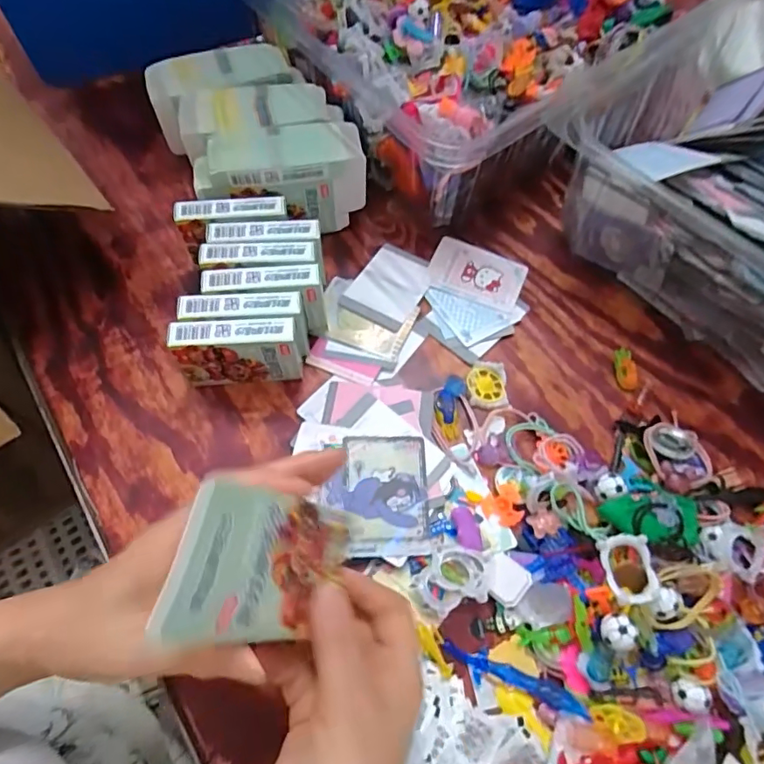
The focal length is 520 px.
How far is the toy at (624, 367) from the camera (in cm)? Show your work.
Endpoints: (622, 347), (628, 392)
Actual span ≈ 3.9 cm
Apparent span = √((628 − 622)² + (392 − 347)²) = 45 px
Distance = focal length × actual span / apparent span = 520 × 3.9 / 45 = 45.1 cm
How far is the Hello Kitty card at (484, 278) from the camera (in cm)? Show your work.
Endpoints: (431, 258), (521, 290)
Actual span ≈ 9.1 cm
Apparent span = √((521 − 431)² + (290 − 258)²) = 96 px
Distance = focal length × actual span / apparent span = 520 × 9.1 / 96 = 49.3 cm
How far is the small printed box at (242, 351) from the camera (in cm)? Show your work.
Endpoints: (171, 352), (299, 349)
Actual span ≈ 10.1 cm
Apparent span = √((299 − 171)² + (352 − 349)²) = 128 px
Distance = focal length × actual span / apparent span = 520 × 10.1 / 128 = 41.0 cm
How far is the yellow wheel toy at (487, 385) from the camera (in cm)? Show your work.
Endpoints: (487, 362), (487, 409)
Actual span ≈ 4.0 cm
Apparent span = 409 − 362 = 47 px
Distance = focal length × actual span / apparent span = 520 × 4.0 / 47 = 44.3 cm
